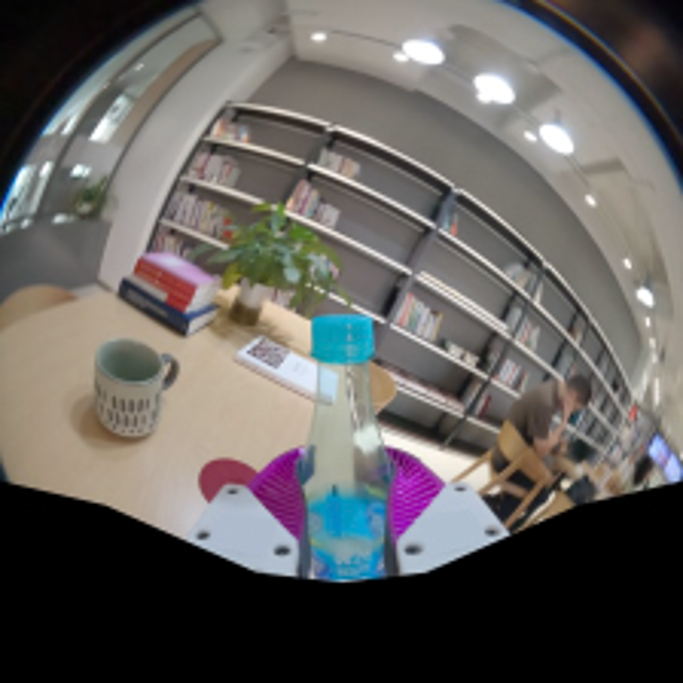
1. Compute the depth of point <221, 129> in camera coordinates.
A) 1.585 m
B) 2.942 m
A) 1.585 m
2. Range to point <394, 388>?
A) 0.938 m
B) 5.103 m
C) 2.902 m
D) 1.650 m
A) 0.938 m
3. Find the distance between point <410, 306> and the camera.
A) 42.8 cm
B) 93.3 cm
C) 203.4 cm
C) 203.4 cm
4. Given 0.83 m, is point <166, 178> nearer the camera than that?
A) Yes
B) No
B) No
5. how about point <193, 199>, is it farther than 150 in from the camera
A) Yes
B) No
B) No
